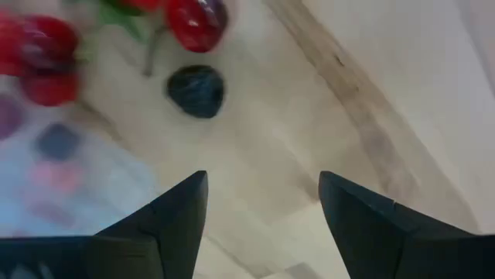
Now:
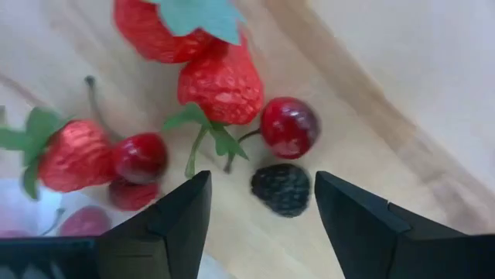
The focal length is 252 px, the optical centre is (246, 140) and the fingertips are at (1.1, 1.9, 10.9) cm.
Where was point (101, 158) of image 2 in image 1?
[5, 41]
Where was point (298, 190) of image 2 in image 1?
[211, 90]
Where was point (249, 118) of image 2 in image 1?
[155, 2]
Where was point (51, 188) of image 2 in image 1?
out of view
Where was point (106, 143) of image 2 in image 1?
[8, 23]
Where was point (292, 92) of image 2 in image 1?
out of view
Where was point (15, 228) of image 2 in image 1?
out of view
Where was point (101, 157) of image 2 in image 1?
[5, 40]
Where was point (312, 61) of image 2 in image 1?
out of view
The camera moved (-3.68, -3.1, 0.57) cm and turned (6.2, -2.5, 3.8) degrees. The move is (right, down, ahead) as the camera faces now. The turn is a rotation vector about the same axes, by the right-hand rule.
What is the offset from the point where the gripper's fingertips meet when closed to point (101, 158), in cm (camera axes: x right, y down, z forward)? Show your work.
Same point in image 1: (5, 41)
Lens distortion: small
Without the rotation = (5, 41) rotated by (-6.2, 2.5, -3.8) degrees = (28, 89)
Shift in x = 28 − 101 = -73 px
Pixels from centre = 28 − 246 = -218 px
Depth = (focal length × move right − pixels from centre × move ahead) ÷ shift = (252 × (-3.68) − (-218) × 0.57) ÷ (-73) = (-927.36 − (-124.26)) ÷ (-73) = -803.1 ÷ (-73) = 11.0 cm
Right of the camera = (x − centre x) × depth ÷ focal length = (101 − 246) × 11.0 ÷ 252 = -6.3 cm
Down from the camera = (y − centre y) × depth ÷ focal length = (158 − 140) × 11.0 ÷ 252 = 0.8 cm
Offset = (right, down, depth) − fingertips = (-6.3, 0.8, 11.0) − (1.1, 1.9, 10.9) = (-7.4, -1.1, 0.1) cm
Would the fingertips close on that exact spot? no
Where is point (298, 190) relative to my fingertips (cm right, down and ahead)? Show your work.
Same point in image 1: (211, 90)
Lens distortion: small
Without the rotation = (211, 90) rotated by (-6.2, 2.5, -3.8) degrees = (220, 120)
Shift in x = 220 − 298 = -78 px
Pixels from centre = 220 − 246 = -26 px
Depth = (focal length × move right − pixels from centre × move ahead) ÷ shift = (252 × (-3.68) − (-26) × 0.57) ÷ (-78) = (-927.36 − (-14.82)) ÷ (-78) = -912.54 ÷ (-78) = 11.7 cm
Right of the camera = (x − centre x) × depth ÷ focal length = (298 − 246) × 11.7 ÷ 252 = 2.4 cm
Down from the camera = (y − centre y) × depth ÷ focal length = (190 − 140) × 11.7 ÷ 252 = 2.3 cm
Offset = (right, down, depth) − fingertips = (2.4, 2.3, 11.7) − (1.1, 1.9, 10.9) = (1.3, 0.4, 0.8) cm
Would the fingertips close on that exact spot? maybe
